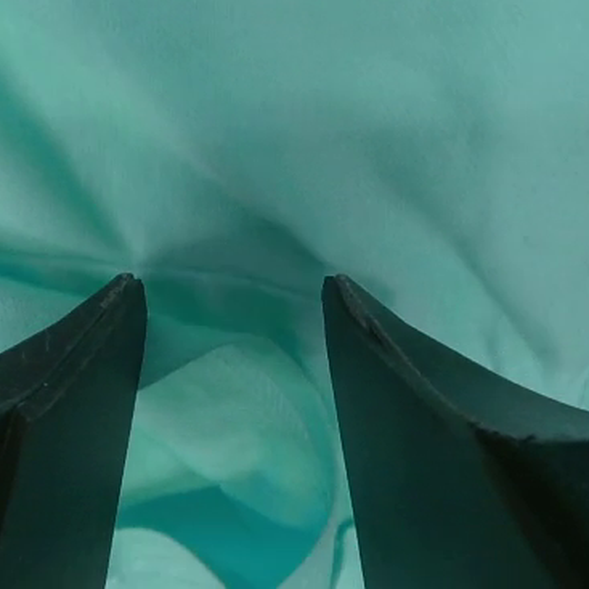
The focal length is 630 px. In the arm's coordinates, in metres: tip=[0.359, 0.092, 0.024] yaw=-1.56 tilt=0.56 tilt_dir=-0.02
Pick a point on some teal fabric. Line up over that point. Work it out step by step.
Teal fabric: at (34, 58)
Going straight down, the gripper lands at: (231, 272)
Error right in the picture: about -0.043 m
Error up in the picture: about 0.052 m
Picture right, in the arm's axes = (cos(yaw), sin(yaw)) = (cos(-1.56), sin(-1.56)) = (0.011, -1.000)
Picture up, in the arm's axes = (-sin(yaw), cos(yaw)) = (1.000, 0.011)
Move = error right * picture right + error up * picture up = -0.043 * (0.011, -1.000) + 0.052 * (1.000, 0.011) = (0.052, 0.044) m
Goal = tip + move = (0.359, 0.092) + (0.052, 0.044) = (0.411, 0.136) m
Length of the move = sqrt(0.052^2 + 0.044^2) = 0.068 m
Lined up already (within 0.02 m)? 0.068 >= 0.02, so no
